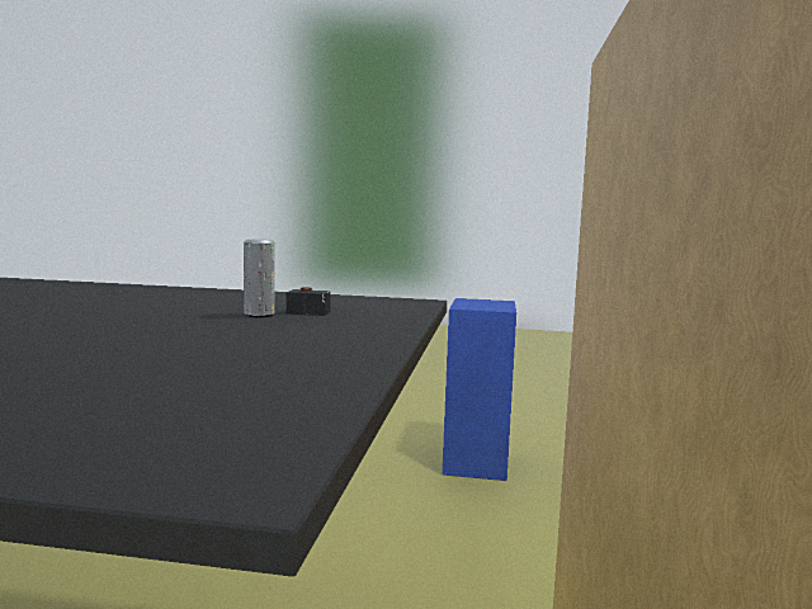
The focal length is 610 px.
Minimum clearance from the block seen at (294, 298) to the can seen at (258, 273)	0.022m
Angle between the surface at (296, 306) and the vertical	0°
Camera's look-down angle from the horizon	8°
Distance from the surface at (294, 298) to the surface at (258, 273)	0.088m
